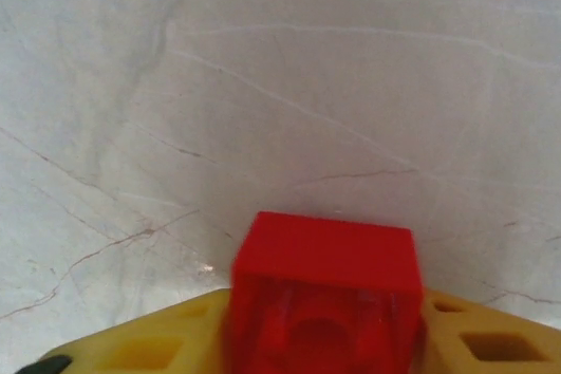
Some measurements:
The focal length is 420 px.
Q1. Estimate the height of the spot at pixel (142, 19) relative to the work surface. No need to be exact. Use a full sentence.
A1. Measured up from the work surface, the spot at pixel (142, 19) is at 0 cm.

